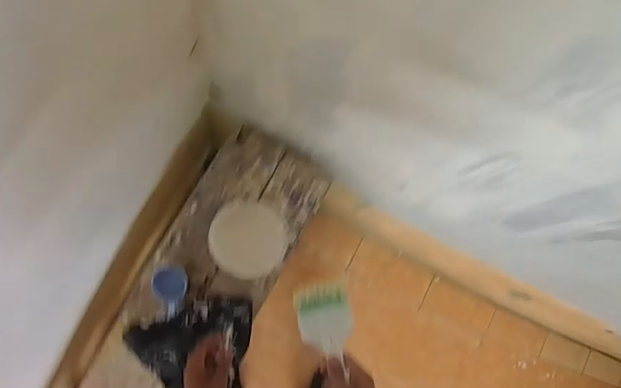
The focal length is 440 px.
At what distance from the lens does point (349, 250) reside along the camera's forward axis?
147.1 cm

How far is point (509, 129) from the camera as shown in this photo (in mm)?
529

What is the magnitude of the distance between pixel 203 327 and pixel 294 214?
0.32 m

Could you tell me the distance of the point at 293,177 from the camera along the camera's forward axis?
977 mm

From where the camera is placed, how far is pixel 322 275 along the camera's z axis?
1.44m

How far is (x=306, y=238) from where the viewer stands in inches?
57.32

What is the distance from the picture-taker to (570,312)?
3.894ft

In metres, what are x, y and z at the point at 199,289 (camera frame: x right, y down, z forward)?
(-0.237, 0.209, 0.903)

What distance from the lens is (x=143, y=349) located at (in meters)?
0.84

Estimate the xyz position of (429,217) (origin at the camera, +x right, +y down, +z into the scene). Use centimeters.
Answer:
(27.5, 5.9, 99.6)

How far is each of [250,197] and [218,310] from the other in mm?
259

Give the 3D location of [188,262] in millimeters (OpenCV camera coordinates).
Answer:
(-263, 153, 918)

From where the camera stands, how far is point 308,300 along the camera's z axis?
1.863 ft

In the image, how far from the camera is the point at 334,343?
55.4cm

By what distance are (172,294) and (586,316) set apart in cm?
117.9
